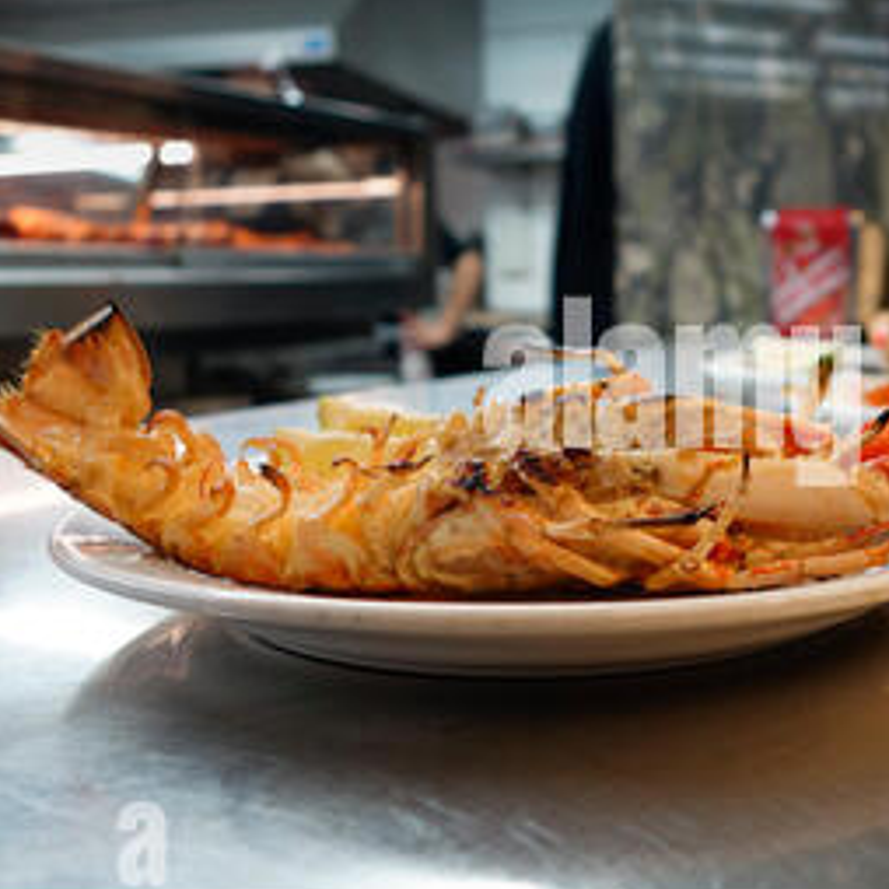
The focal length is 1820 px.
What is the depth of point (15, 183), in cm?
174.8
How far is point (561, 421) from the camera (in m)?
0.473
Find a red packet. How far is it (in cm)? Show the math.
Pixel: (810, 267)
Opposite edges: (810, 323), (813, 211)
Size in pixels = sqrt((813 - 810)^2 + (323 - 211)^2) = 112 px
True size: about 8.5 cm
Distance from the camera = focal length * true size / size in pixels = 1820 * 8.5 / 112 = 138.1 cm
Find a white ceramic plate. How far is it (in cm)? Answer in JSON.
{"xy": [519, 617], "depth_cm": 40.7}
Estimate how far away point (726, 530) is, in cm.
46.0
